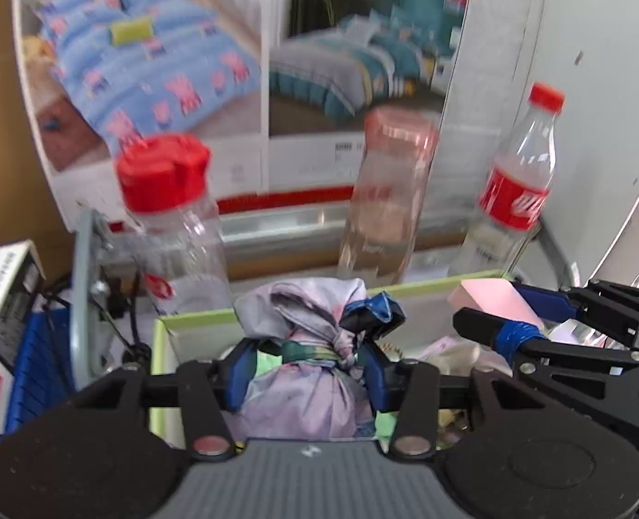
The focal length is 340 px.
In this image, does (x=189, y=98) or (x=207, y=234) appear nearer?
(x=207, y=234)

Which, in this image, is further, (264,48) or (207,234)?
(264,48)

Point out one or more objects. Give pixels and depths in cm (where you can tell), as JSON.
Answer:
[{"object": "cola bottle", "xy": [516, 178], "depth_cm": 24.3}, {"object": "red-capped clear jar", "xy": [169, 228]}, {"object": "green box", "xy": [160, 348], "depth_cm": 19.3}, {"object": "pink-tinted bottle", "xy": [387, 196], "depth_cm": 23.8}]

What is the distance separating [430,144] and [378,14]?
14.1 cm

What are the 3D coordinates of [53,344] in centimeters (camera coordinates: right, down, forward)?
(-22.2, 7.1, 21.6)

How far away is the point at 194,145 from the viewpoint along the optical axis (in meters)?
0.177

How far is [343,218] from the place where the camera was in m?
0.300

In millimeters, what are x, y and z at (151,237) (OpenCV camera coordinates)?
(-102, -13, 190)

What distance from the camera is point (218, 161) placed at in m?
0.285

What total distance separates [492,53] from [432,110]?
111mm

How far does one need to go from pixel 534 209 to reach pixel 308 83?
22.4cm

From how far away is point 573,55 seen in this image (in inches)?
9.64

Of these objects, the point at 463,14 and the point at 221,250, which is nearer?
the point at 221,250

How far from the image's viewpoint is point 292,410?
11.2 centimetres

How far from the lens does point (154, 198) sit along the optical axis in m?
0.172

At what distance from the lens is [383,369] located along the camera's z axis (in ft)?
0.354

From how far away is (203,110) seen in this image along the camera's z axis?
0.819ft

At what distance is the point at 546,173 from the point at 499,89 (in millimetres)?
171
